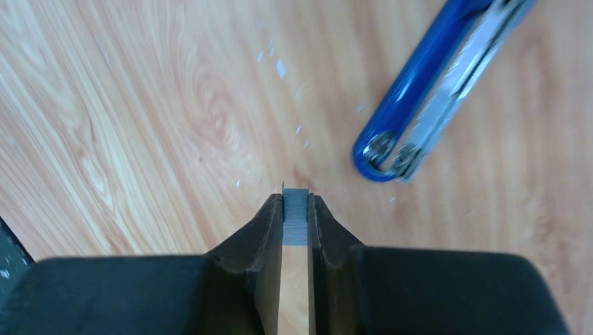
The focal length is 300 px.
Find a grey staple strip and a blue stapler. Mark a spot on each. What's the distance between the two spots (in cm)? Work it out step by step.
Grey staple strip: pixel (295, 195), depth ≈ 14.0 cm
Blue stapler: pixel (484, 17), depth ≈ 14.6 cm
Difference across the image ≈ 12.8 cm
Depth difference = 14.6 - 14.0 = 0.6 cm
Distance = sqrt(difference across the image^2 + depth difference^2) = sqrt(12.8^2 + 0.6^2) = 12.8 cm
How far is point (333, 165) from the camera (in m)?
0.198
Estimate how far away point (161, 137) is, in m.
0.188
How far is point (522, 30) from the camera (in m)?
0.174
